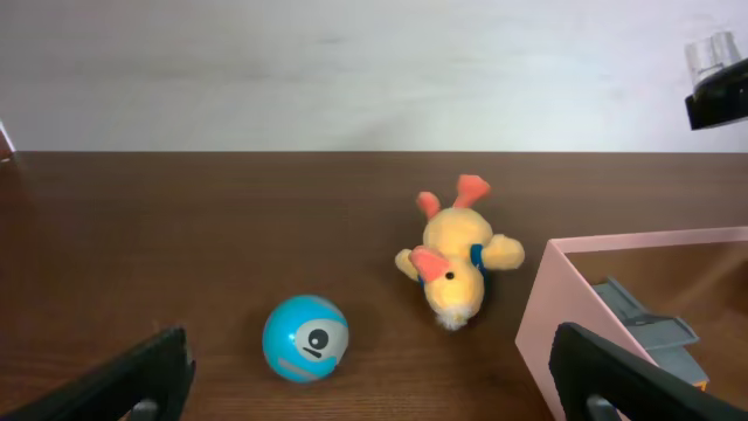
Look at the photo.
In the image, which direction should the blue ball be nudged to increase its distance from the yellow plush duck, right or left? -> left
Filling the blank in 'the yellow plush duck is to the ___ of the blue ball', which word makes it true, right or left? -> right
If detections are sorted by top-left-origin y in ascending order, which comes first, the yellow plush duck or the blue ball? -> the yellow plush duck
